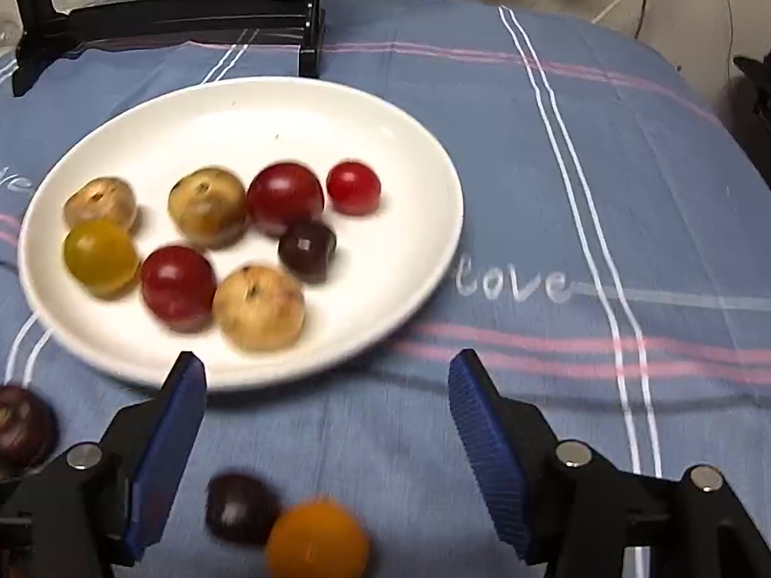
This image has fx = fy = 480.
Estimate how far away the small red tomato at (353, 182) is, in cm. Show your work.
Actual size ~ 3.1 cm
Endpoints: (353, 160), (353, 215)
Apparent size = 215 - 160 = 55 px
Distance = focal length * actual size / apparent size = 480 * 3.1 / 55 = 27.1 cm
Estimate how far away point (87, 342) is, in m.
0.202
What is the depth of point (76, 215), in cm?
25.1
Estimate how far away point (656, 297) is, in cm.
22.9
